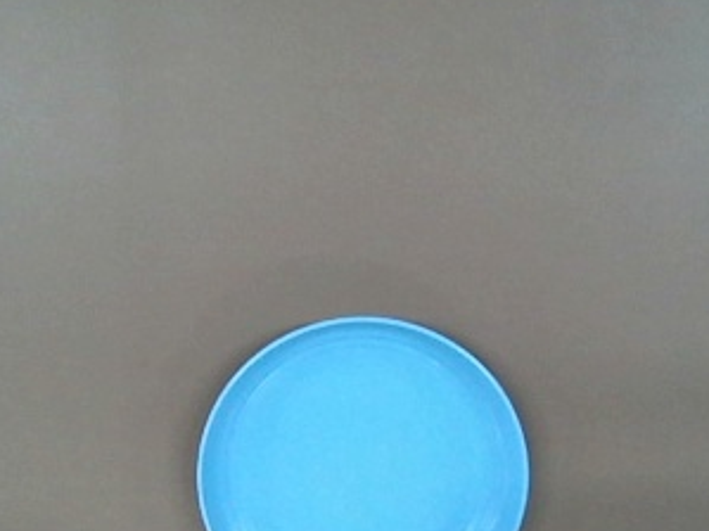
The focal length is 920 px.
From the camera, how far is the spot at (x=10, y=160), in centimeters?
Roughly 54.5 centimeters from the viewpoint.
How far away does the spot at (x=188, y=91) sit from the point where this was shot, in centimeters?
The camera is 54.4 centimeters from the spot at (x=188, y=91).
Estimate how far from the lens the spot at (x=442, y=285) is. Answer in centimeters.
Around 55.4 centimeters.
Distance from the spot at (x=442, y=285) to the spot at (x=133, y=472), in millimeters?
My estimate is 223 millimeters.
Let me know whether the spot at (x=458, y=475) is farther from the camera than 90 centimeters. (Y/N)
N
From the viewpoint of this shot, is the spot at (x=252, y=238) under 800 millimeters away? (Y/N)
Y
